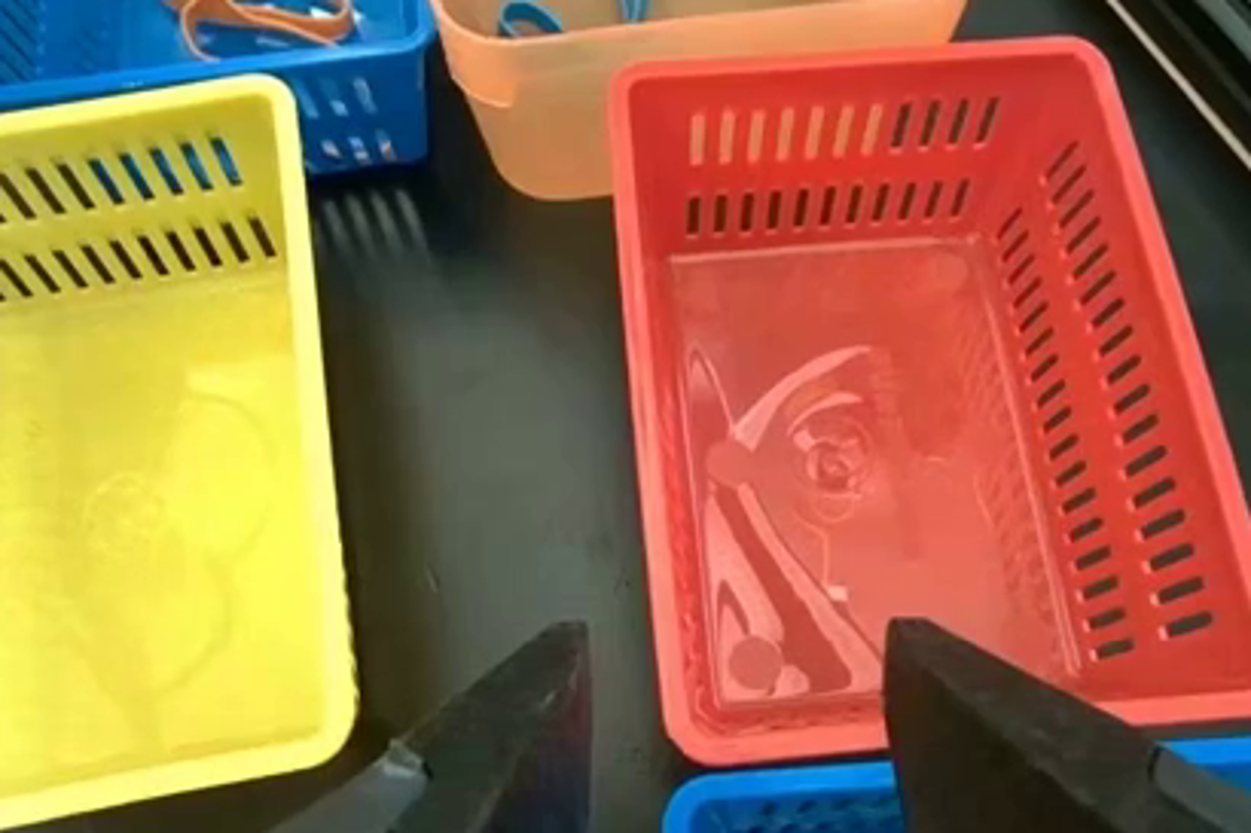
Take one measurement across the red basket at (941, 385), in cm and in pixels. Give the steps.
Physical size ~ 11.5 cm
Opposite edges: (634, 418), (1202, 364)
Size in pixels = sqrt((1202 - 634)**2 + (418 - 364)**2) = 571 px
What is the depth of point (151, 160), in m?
0.228
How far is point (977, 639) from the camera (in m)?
0.233
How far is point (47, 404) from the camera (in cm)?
25.2
